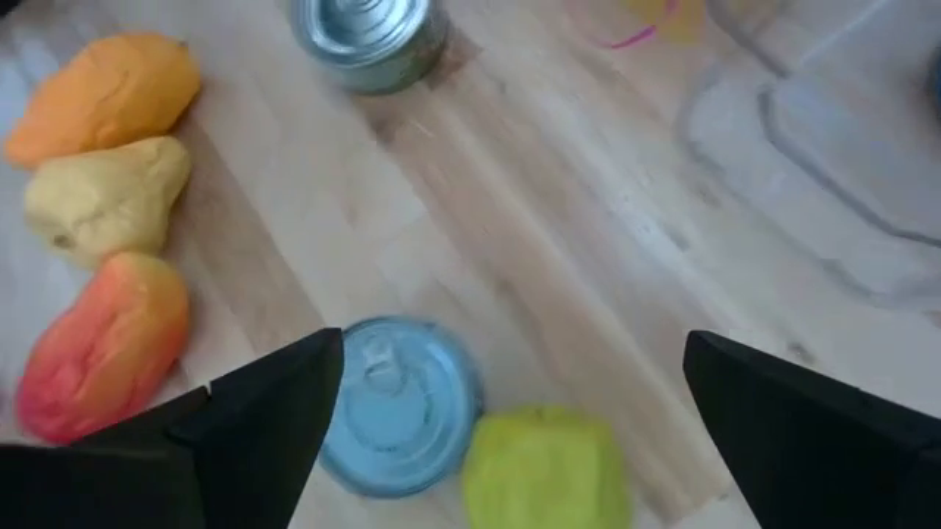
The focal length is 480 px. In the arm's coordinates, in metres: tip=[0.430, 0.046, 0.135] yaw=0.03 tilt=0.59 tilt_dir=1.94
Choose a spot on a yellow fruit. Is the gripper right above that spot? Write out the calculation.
Yellow fruit: at (103, 193)
Where the gripper would land: (553, 355)
Gap right in the image ~ -0.229 m
Gap up in the image ~ 0.084 m
Image right, in the arm's axes = (cos(yaw), sin(yaw)) = (cos(0.03), sin(0.03)) = (1.000, 0.030)
Image up, in the arm's axes = (-sin(yaw), cos(yaw)) = (-0.030, 1.000)
Move = gap right * image right + gap up * image up = -0.229 * (1.000, 0.030) + 0.084 * (-0.030, 1.000) = (-0.232, 0.077) m
Goal = tip + move = (0.430, 0.046) + (-0.232, 0.077) = (0.198, 0.123) m
Length of the move = sqrt((-0.232)**2 + 0.077**2) = 0.244 m
Lined up (within 0.02 m)? 0.244 >= 0.02, so no
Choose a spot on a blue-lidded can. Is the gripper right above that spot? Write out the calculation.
Blue-lidded can: at (409, 401)
Where the gripper would land: (553, 355)
Gap right in the image ~ -0.067 m
Gap up in the image ~ -0.023 m
Image right, in the arm's axes = (cos(yaw), sin(yaw)) = (cos(0.03), sin(0.03)) = (1.000, 0.030)
Image up, in the arm's axes = (-sin(yaw), cos(yaw)) = (-0.030, 1.000)
Move = gap right * image right + gap up * image up = -0.067 * (1.000, 0.030) + (-0.023) * (-0.030, 1.000) = (-0.066, -0.025) m
Goal = tip + move = (0.430, 0.046) + (-0.066, -0.025) = (0.364, 0.021) m
Length of the move = sqrt((-0.066)**2 + (-0.025)**2) = 0.071 m
Lined up (within 0.02 m)? 0.071 >= 0.02, so no
